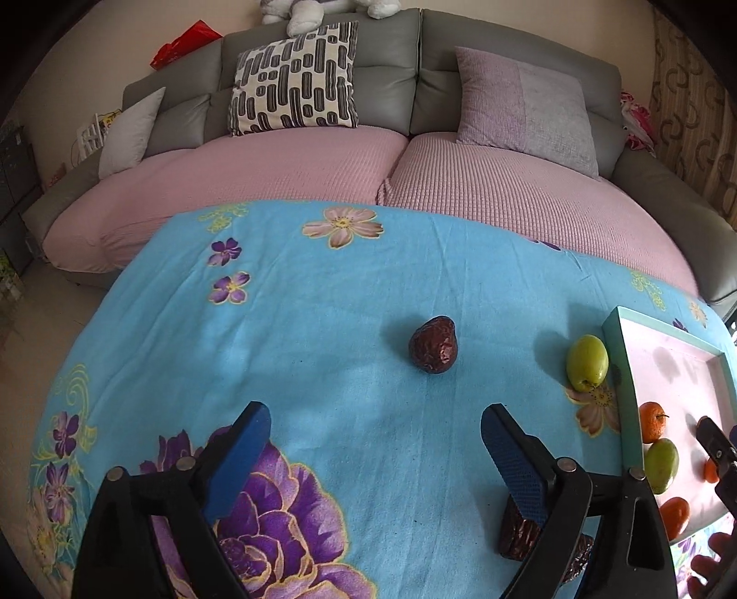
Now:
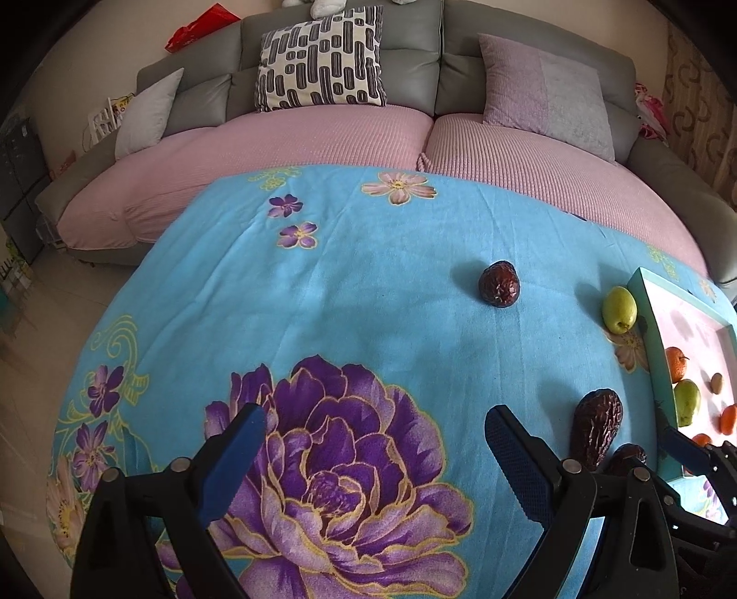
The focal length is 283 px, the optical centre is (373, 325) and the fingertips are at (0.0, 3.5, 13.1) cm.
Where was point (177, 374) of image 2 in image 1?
[118, 430]
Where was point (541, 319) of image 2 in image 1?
[483, 383]
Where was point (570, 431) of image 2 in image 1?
[501, 518]
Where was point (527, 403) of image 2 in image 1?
[449, 487]
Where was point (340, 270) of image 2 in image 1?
[262, 331]
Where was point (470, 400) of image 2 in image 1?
[379, 484]
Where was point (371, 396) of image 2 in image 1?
[275, 473]
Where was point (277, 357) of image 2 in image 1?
[195, 424]
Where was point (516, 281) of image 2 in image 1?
[450, 345]
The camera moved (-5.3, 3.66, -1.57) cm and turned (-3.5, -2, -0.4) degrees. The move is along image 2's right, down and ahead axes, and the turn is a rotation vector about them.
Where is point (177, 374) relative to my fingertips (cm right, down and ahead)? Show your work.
Match in image 1: (118, 430)
Lens distortion: too large to triangulate
Estimated depth ≈ 17.2 cm
Right of the camera ≈ -14.7 cm
Down from the camera ≈ 3.7 cm
Offset = (right, down, depth) − fingertips = (-14.7, 3.7, 17.2) − (0.0, 3.5, 13.1) = (-14.7, 0.2, 4.1) cm
Between the fingers? no
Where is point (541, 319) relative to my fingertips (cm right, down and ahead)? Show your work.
Match in image 1: (483, 383)
Lens distortion: too large to triangulate
Estimated depth ≈ 20.6 cm
Right of the camera ≈ 13.9 cm
Down from the camera ≈ -0.5 cm
Offset = (right, down, depth) − fingertips = (13.9, -0.5, 20.6) − (0.0, 3.5, 13.1) = (13.9, -4.0, 7.5) cm
Between the fingers? no
